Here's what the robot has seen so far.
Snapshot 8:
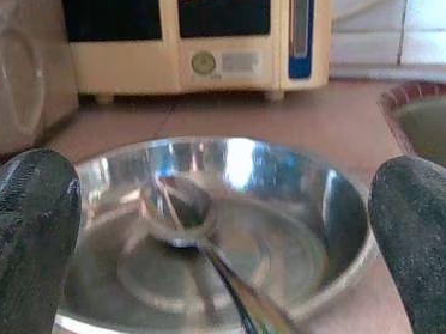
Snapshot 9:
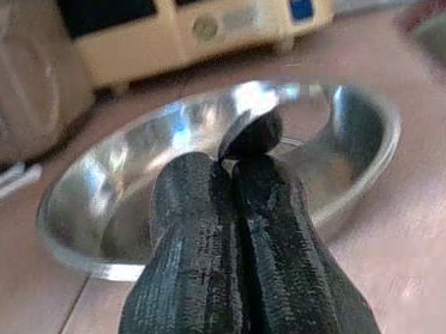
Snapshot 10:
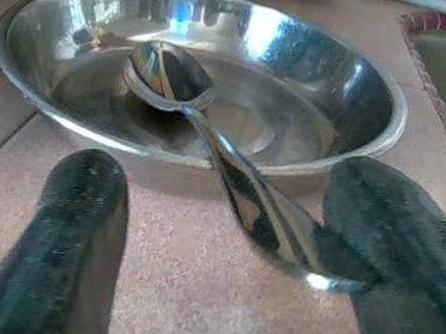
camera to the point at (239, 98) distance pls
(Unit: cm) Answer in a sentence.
The distance from the camera to the point at (239, 98) is 22.7 centimetres.

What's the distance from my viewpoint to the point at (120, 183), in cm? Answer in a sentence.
The distance from the camera to the point at (120, 183) is 9.0 centimetres.

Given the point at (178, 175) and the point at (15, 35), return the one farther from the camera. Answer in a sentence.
Of the pair the point at (178, 175) and the point at (15, 35), the one farther out is the point at (15, 35).

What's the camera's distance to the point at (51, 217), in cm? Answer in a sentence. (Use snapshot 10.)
The distance between the lens and the point at (51, 217) is 7.3 centimetres.

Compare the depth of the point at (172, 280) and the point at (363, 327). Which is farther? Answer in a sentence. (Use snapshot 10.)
Between the point at (172, 280) and the point at (363, 327), the object deeper in the scene is the point at (172, 280).

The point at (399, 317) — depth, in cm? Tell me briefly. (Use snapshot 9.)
The camera depth at the point at (399, 317) is 15.1 centimetres.

